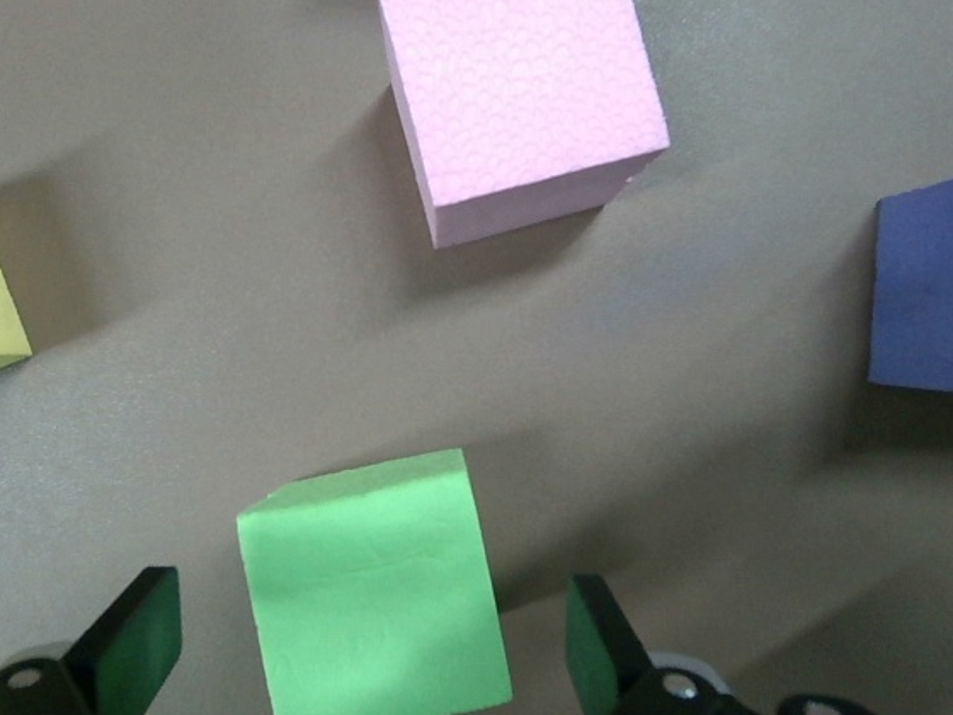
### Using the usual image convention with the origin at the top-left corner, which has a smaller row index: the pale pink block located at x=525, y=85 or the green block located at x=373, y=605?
The pale pink block.

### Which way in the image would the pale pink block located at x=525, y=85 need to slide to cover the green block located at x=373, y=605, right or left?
Left.

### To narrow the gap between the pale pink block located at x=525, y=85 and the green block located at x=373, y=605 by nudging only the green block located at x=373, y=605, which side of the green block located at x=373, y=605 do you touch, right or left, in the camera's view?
Left.

